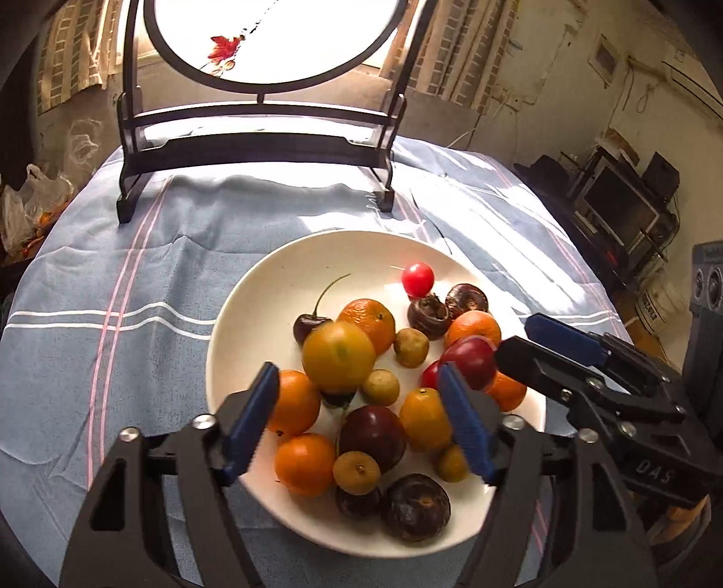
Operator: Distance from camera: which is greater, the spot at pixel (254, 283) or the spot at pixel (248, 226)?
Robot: The spot at pixel (248, 226).
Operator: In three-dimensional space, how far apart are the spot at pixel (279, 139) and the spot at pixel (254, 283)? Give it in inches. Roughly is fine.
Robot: 9 inches.
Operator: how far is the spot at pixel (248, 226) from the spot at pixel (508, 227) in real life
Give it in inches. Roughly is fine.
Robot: 16 inches.
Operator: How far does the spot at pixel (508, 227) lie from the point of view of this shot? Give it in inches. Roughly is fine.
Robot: 17 inches.
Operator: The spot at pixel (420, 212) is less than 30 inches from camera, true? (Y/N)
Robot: Y.
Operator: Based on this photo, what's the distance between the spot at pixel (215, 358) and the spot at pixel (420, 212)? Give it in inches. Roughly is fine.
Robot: 13 inches.
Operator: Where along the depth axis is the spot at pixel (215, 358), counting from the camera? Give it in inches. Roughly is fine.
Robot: 6 inches.
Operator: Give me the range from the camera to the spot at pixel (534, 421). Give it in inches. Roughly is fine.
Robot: 7 inches.
